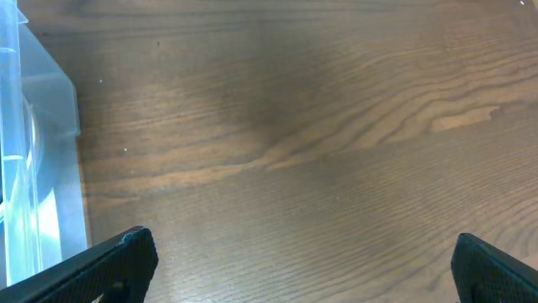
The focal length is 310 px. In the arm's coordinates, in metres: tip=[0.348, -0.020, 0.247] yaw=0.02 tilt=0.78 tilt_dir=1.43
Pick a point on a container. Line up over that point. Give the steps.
Container: pixel (47, 156)
Going straight down, the gripper lands at: (262, 252)
Error right in the image ≈ -0.228 m
Error up in the image ≈ 0.093 m
Image right, in the arm's axes = (cos(yaw), sin(yaw)) = (cos(0.02), sin(0.02)) = (1.000, 0.020)
Image up, in the arm's axes = (-sin(yaw), cos(yaw)) = (-0.020, 1.000)
Move = error right · image right + error up · image up = -0.228 · (1.000, 0.020) + 0.093 · (-0.020, 1.000) = (-0.230, 0.088) m
Goal = tip + move = (0.348, -0.020) + (-0.230, 0.088) = (0.118, 0.068) m
Distance to move = √((-0.230)² + 0.088²) = 0.246 m
Already lined up (within 0.02 m)? 0.246 ≥ 0.02, so no
